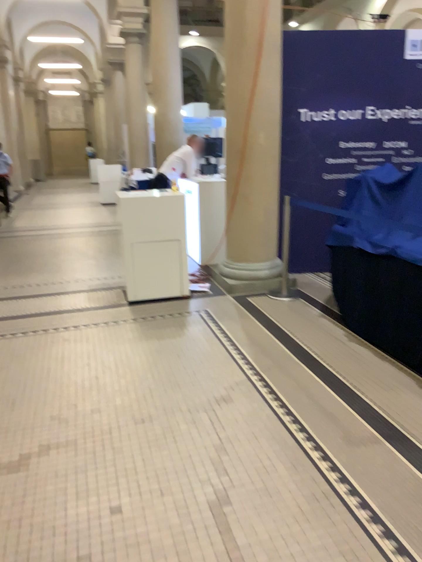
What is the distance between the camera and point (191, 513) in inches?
73.5

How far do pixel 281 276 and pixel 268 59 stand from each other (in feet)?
6.56

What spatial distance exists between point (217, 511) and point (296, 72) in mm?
4209

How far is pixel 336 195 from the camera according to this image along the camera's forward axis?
477 centimetres

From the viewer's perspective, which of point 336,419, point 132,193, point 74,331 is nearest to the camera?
point 336,419

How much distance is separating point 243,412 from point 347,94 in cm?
358

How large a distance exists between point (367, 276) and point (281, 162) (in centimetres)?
198

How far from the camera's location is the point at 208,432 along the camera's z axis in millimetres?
2404

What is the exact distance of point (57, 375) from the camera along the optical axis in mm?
3031

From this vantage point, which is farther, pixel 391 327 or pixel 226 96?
pixel 226 96

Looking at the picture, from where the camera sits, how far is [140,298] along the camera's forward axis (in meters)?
4.41

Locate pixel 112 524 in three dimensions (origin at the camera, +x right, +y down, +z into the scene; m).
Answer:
(-0.38, 0.97, 1.82)

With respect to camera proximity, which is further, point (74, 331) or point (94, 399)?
point (74, 331)

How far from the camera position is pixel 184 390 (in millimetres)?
2812

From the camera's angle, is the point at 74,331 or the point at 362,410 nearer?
the point at 362,410

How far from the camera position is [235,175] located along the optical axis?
4566 mm

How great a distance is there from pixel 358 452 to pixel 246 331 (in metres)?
1.59

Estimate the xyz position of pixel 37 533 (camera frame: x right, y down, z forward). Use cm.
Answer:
(-66, 98, 179)

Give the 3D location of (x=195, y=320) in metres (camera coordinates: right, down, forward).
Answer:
(-0.12, 0.38, 3.96)

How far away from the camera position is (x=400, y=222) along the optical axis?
3.32 meters

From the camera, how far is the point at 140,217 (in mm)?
4262

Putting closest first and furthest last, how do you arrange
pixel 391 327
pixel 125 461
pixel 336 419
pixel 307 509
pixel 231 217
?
1. pixel 307 509
2. pixel 125 461
3. pixel 336 419
4. pixel 391 327
5. pixel 231 217

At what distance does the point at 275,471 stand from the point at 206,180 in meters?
3.31
